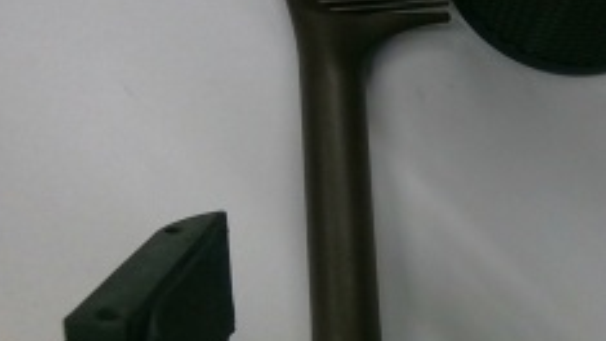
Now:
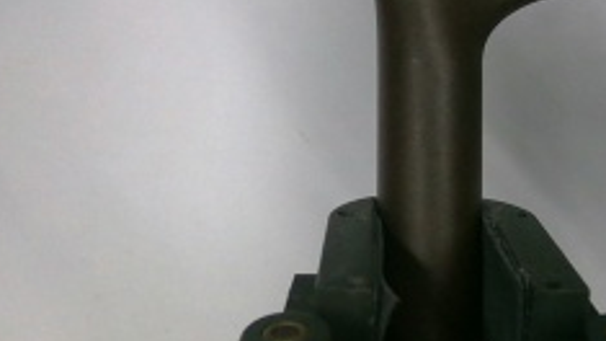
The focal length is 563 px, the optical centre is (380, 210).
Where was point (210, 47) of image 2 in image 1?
[32, 18]
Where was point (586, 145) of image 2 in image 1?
[390, 63]
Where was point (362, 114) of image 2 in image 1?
[182, 63]
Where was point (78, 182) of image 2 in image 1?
out of view
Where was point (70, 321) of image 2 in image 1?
out of view
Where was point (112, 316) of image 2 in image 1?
out of view
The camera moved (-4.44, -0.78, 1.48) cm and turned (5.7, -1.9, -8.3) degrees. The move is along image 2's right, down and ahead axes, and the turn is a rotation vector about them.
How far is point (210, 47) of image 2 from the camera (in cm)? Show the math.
Match in image 1: (32, 18)
Lens distortion: small
With the camera's turn undone = (32, 18) rotated by (-5.7, 1.9, 8.3) degrees = (93, 37)
Disparity in x = 93 - 210 = -117 px
Pixels from centre = 93 - 380 = -287 px
Depth = (focal length * move right - pixels from centre * move ahead) / disparity = (563 * (-4.44) - (-287) * 1.48) / (-117) = (-2499.72 - (-424.76)) / (-117) = -2074.96 / (-117) = 17.7 cm
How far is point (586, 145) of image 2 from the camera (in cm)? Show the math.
Match in image 1: (390, 63)
Lens distortion: small
With the camera's turn undone = (390, 63) rotated by (-5.7, 1.9, 8.3) degrees = (425, 125)
Disparity in x = 425 - 586 = -161 px
Pixels from centre = 425 - 380 = 45 px
Depth = (focal length * move right - pixels from centre * move ahead) / disparity = (563 * (-4.44) - 45 * 1.48) / (-161) = (-2499.72 - 66.6) / (-161) = -2566.32 / (-161) = 15.9 cm
